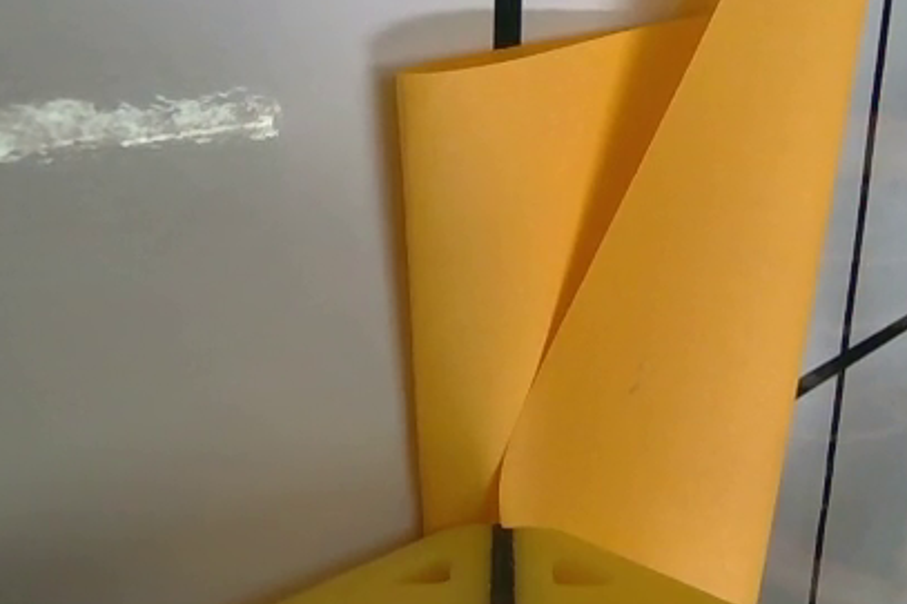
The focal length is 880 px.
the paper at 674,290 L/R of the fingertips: right
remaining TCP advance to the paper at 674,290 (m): 0.02
